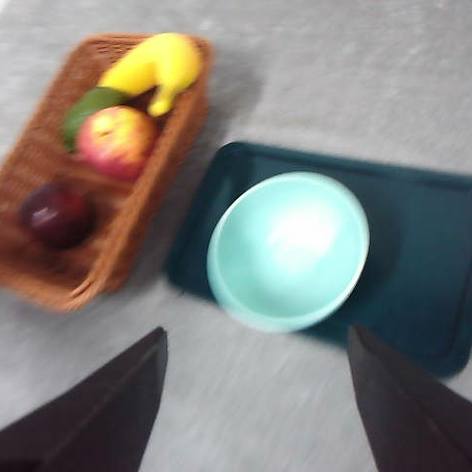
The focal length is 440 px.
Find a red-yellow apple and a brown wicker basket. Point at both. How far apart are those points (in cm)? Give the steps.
Red-yellow apple: pixel (115, 141), depth ~ 41.8 cm
Brown wicker basket: pixel (13, 178), depth ~ 47.8 cm
Difference across the image ~ 13.1 cm
Depth difference = 47.8 - 41.8 = 6.0 cm
Straight-line distance = sqrt(difference across the image**2 + depth difference**2) = sqrt(13.1**2 + 6.0**2) = 14.4 cm
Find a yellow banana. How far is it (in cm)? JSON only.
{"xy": [151, 68], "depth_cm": 44.1}
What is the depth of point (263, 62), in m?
0.497
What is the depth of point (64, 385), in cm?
41.2
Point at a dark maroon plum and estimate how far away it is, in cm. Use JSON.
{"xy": [58, 216], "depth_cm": 42.5}
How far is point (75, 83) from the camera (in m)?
0.511
